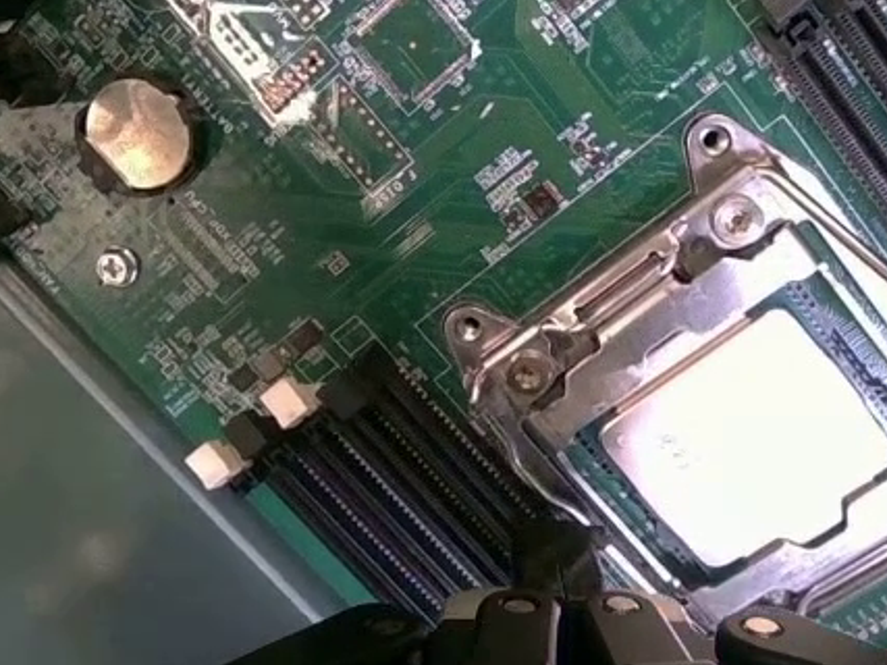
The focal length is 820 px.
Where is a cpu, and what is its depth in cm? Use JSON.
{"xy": [748, 441], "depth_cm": 15.0}
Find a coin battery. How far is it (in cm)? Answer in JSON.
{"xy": [136, 131], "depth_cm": 14.8}
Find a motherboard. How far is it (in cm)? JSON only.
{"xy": [514, 77], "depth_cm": 14.3}
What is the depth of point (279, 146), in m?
0.151
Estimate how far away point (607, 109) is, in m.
0.143
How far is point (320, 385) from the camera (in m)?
0.149
